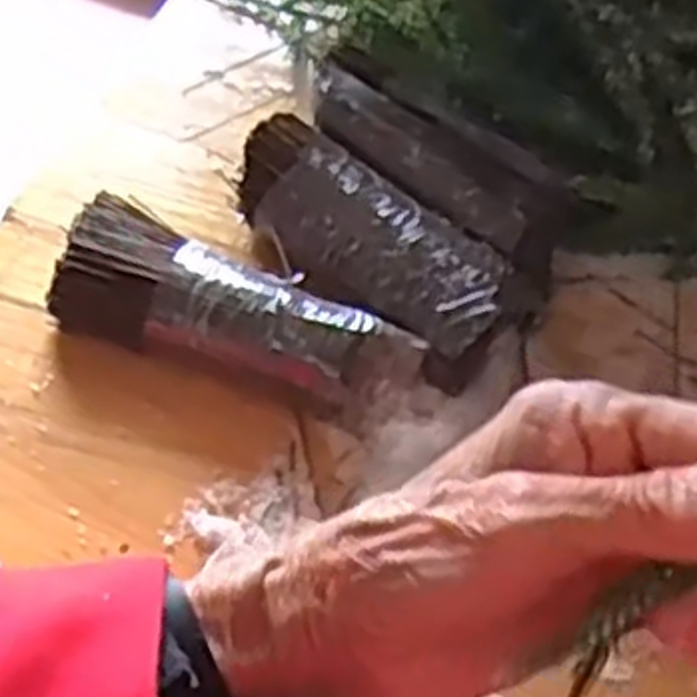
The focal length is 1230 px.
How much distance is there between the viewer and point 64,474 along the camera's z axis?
37.5 centimetres

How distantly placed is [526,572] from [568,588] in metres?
0.01

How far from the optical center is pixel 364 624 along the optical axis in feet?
0.94

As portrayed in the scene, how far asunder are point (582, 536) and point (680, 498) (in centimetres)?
2.3

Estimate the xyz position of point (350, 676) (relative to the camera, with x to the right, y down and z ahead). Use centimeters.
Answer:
(0.1, 8.0, 29.6)

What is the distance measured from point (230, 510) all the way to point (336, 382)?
51 mm

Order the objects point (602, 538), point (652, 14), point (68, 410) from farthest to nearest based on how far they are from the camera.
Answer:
point (652, 14) > point (68, 410) > point (602, 538)

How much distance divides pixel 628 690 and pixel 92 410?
18.3 cm

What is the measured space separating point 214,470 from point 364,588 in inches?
4.19

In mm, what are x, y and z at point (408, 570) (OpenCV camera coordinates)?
(14, 51, 281)

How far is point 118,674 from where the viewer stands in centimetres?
26.8

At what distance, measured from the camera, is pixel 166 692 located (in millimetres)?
265

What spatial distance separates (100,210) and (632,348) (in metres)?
0.19

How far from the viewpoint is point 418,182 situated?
426mm

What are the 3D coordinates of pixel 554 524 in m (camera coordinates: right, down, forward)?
(0.045, 0.039, 0.273)

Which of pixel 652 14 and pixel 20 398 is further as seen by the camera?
pixel 652 14

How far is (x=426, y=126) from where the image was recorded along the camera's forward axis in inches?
17.49

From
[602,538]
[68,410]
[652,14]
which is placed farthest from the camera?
[652,14]

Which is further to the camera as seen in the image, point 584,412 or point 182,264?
point 182,264

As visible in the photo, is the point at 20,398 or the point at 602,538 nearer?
the point at 602,538

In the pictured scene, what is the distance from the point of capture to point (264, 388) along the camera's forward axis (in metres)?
0.40

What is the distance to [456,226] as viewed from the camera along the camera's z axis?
1.364 ft

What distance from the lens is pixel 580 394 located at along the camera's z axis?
29.9cm
